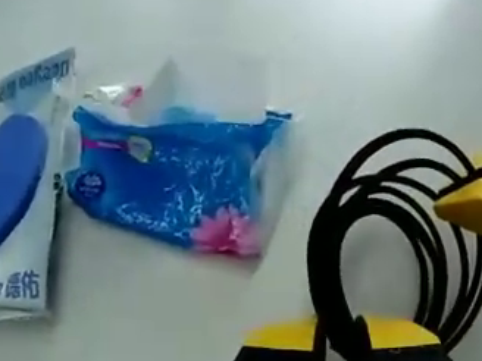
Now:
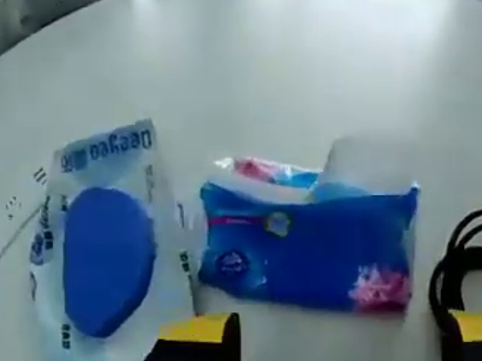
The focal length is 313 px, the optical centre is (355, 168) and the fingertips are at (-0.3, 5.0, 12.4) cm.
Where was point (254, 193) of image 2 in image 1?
[108, 115]
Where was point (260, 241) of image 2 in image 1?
[121, 165]
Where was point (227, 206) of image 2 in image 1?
[97, 129]
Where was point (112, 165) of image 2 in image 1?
[34, 93]
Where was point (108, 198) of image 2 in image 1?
[23, 124]
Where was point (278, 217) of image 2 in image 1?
[140, 142]
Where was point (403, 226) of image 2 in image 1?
[251, 159]
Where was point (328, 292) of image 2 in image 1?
[173, 224]
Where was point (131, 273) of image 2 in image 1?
[20, 191]
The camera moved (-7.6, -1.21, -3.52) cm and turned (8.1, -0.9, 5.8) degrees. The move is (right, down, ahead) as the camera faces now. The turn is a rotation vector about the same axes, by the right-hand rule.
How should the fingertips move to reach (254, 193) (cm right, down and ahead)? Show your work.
Same point in image 1: (108, 115)
Lens distortion: too large to triangulate
Depth ≈ 18.9 cm
Right of the camera ≈ -6.4 cm
Down from the camera ≈ 1.6 cm
Offset = (right, down, depth) - fingertips = (-6.4, 1.6, 18.9) - (-0.3, 5.0, 12.4) = (-6.1, -3.4, 6.5) cm
Between the fingers? no
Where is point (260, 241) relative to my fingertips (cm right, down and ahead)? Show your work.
Same point in image 1: (121, 165)
Lens distortion: too large to triangulate
Depth ≈ 18.1 cm
Right of the camera ≈ -5.8 cm
Down from the camera ≈ 4.4 cm
Offset = (right, down, depth) - fingertips = (-5.8, 4.4, 18.1) - (-0.3, 5.0, 12.4) = (-5.5, -0.6, 5.7) cm
Between the fingers? no
